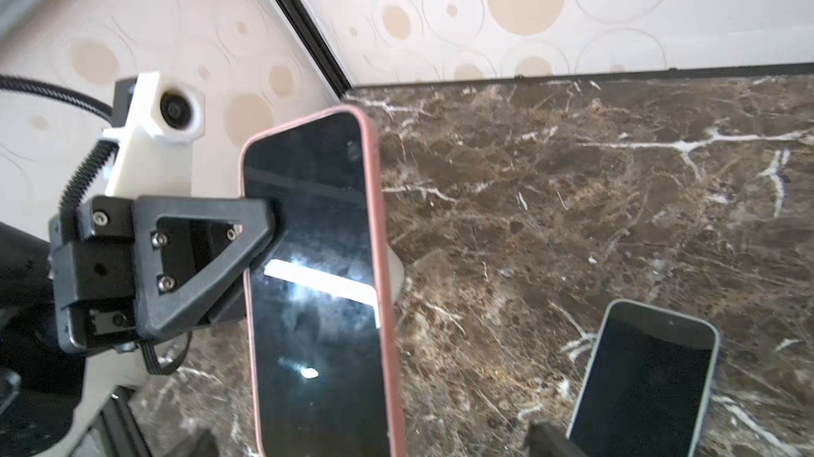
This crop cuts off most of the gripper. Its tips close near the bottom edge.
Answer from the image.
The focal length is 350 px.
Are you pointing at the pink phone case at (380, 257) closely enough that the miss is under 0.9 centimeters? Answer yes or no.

no

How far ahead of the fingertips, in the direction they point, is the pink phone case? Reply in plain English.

Approximately 5.9 centimeters.

